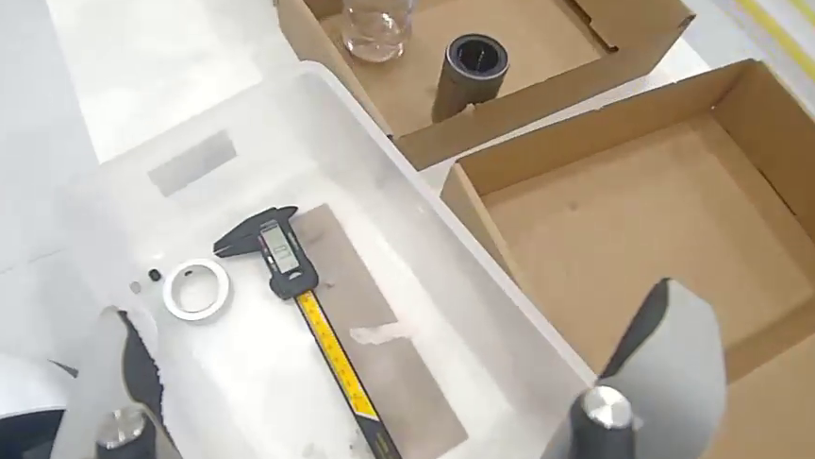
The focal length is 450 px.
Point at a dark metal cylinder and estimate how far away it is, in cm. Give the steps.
Position in the image: (474, 61)
Endpoints: (441, 73), (499, 87)
Size in pixels = √((499 - 441)² + (87 - 73)²) = 60 px
Actual size ≈ 4.6 cm
Depth = focal length · actual size / size in pixels = 450 · 4.6 / 60 = 34.5 cm
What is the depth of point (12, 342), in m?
1.021
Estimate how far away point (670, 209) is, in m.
0.391
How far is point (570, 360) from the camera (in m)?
0.245
